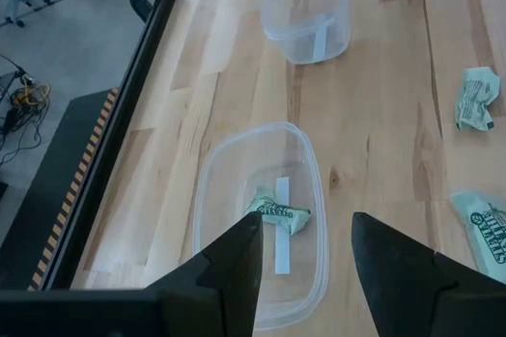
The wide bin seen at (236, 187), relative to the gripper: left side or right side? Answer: left
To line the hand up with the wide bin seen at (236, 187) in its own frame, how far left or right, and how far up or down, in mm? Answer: left: 52 / down: 60
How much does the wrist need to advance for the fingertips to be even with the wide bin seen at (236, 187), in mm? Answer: 175
